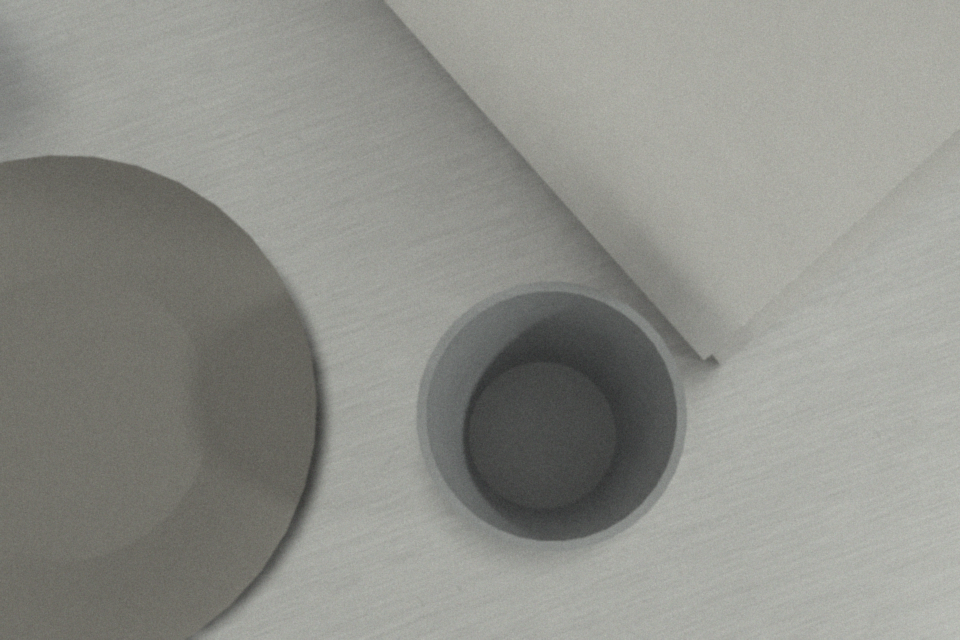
Measured from the camera, pixel 778,587 is five hundred eighty-nine millimetres away.
Measured from the camera, the cup at 551,416 is five hundred ninety-three millimetres away.
Measured from the camera, pixel 540,426 is five hundred ninety-three millimetres away.
Measured from the camera, pixel 554,209 is six hundred seven millimetres away.
